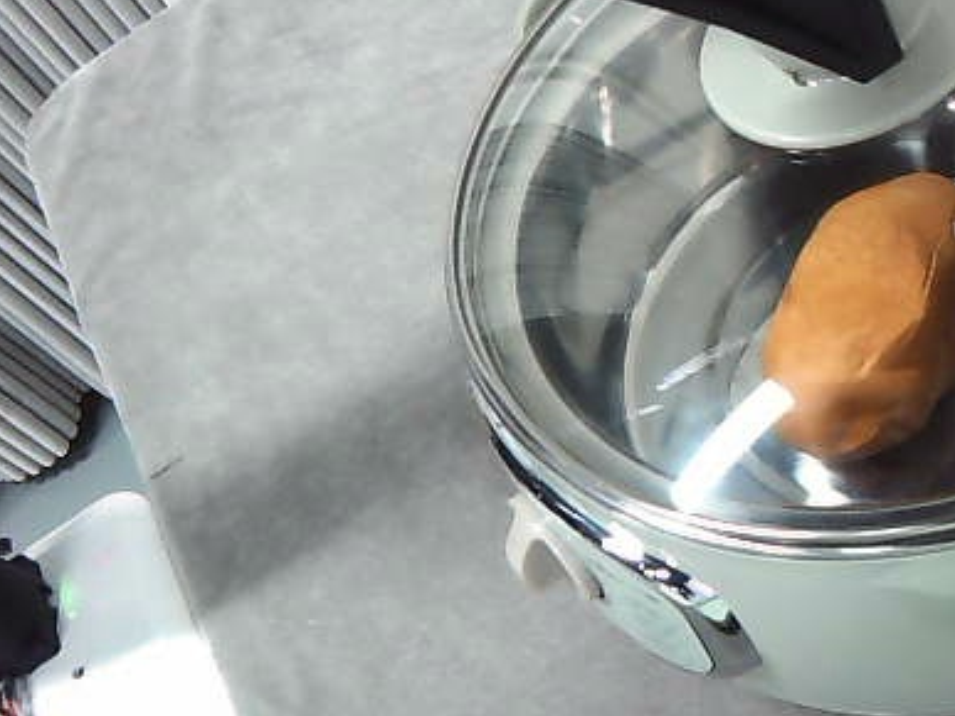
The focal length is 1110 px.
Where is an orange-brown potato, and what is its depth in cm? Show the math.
Location: (884, 304)
Endpoints: (824, 458), (941, 176)
Size in the image = sqrt((941 - 824)^2 + (458 - 176)^2) = 305 px
Real size ≈ 8.8 cm
Depth = focal length * real size / size in the image = 1110 * 8.8 / 305 = 32.0 cm
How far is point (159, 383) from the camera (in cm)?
53.9
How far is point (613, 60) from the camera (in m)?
0.357
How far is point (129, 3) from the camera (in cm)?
131.1
